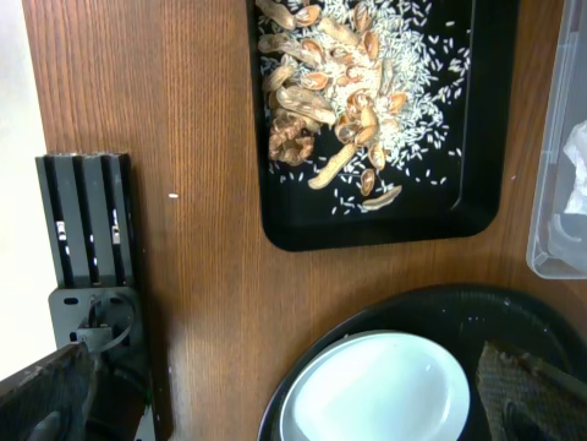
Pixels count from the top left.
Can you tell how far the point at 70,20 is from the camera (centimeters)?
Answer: 27.4 centimeters
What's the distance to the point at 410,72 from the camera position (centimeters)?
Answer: 31.1 centimeters
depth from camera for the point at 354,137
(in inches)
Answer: 12.4 inches
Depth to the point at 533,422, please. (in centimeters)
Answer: 7.7 centimeters
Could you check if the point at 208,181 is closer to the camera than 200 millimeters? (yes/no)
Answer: No
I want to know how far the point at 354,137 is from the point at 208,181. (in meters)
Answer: 0.121 meters
